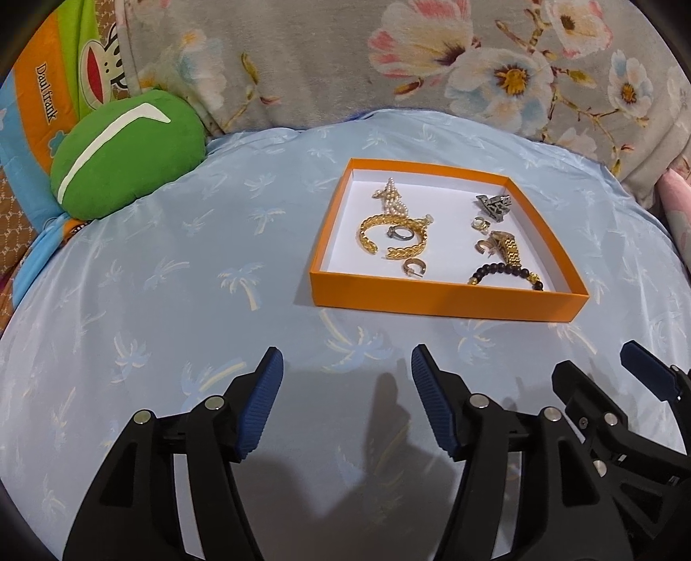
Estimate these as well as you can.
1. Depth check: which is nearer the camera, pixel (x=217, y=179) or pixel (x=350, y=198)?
pixel (x=350, y=198)
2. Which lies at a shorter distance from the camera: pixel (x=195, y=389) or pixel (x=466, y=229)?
pixel (x=195, y=389)
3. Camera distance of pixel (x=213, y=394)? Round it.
5 inches
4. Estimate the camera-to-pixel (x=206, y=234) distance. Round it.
10 inches
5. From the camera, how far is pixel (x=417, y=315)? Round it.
7 inches
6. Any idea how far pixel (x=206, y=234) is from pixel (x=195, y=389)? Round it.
7 inches
